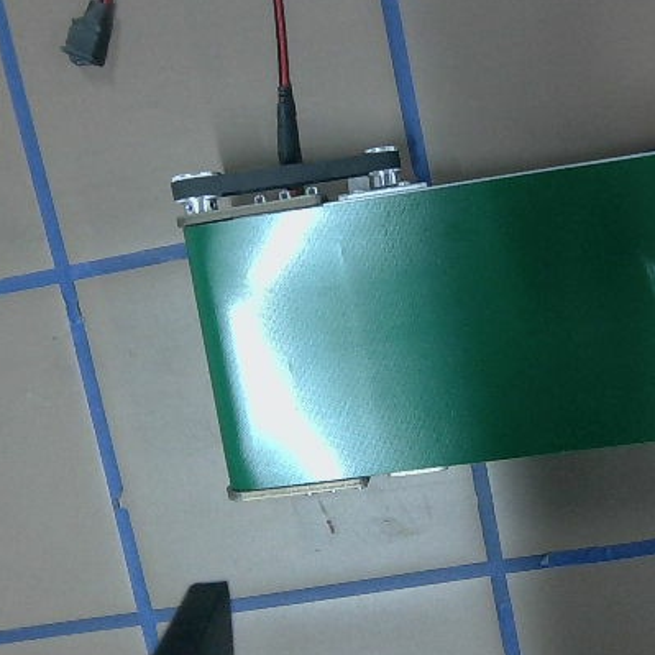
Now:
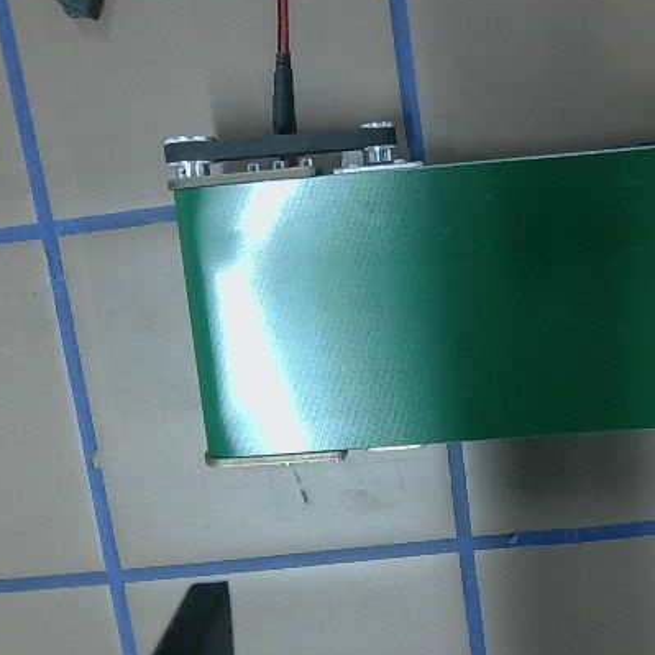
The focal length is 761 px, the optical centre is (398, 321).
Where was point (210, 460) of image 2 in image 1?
[234, 494]
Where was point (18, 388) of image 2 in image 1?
[43, 432]
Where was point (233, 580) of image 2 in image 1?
[264, 614]
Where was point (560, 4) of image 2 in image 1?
[556, 18]
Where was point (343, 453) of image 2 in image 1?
[365, 480]
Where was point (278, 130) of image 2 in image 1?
[283, 161]
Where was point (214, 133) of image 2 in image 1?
[220, 168]
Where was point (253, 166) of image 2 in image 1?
[260, 198]
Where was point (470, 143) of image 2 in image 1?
[475, 162]
